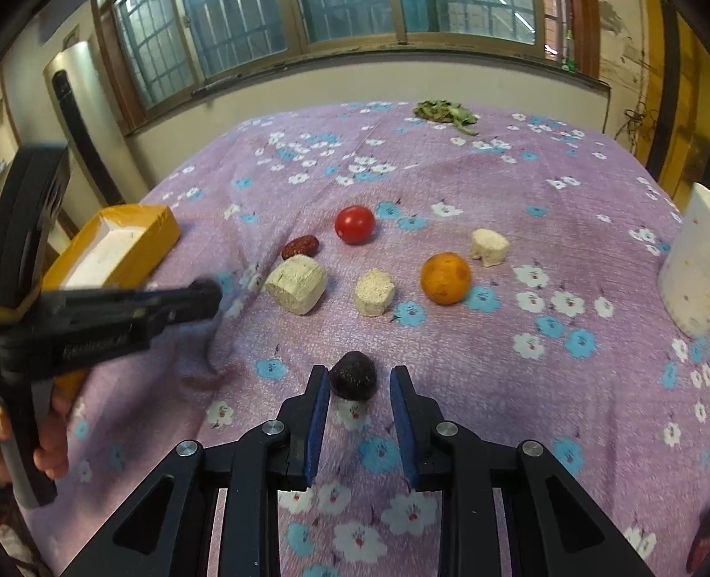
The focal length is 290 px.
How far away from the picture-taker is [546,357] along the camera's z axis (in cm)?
13.9

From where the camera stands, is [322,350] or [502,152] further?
[502,152]

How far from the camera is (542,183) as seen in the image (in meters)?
0.257

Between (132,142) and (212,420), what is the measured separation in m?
2.225

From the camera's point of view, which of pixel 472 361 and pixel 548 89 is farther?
pixel 548 89

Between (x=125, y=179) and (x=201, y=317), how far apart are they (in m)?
1.960

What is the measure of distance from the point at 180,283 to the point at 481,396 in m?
0.258

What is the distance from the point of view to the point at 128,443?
0.133 meters

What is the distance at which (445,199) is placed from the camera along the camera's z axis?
24.8 centimetres

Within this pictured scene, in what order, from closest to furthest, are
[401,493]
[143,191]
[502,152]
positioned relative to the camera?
[401,493] → [502,152] → [143,191]

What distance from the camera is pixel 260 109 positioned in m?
1.155

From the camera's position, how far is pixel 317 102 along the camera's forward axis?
42.83 inches

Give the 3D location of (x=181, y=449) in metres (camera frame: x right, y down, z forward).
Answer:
(-0.047, 0.043, 0.058)

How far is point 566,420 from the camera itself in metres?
0.112

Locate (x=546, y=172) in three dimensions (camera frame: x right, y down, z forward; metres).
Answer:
(0.234, -0.145, 0.273)

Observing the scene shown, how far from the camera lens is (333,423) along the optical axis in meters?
0.137

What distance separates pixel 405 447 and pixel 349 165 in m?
0.314

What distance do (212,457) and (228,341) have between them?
12.7 cm

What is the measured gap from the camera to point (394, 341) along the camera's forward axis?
0.163 meters

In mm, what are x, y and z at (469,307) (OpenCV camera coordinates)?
(72, 12, 171)

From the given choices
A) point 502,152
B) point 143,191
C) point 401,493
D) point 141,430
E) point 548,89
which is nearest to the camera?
point 401,493

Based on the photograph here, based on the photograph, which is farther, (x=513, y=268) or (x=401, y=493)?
(x=513, y=268)

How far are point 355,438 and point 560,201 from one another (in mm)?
290
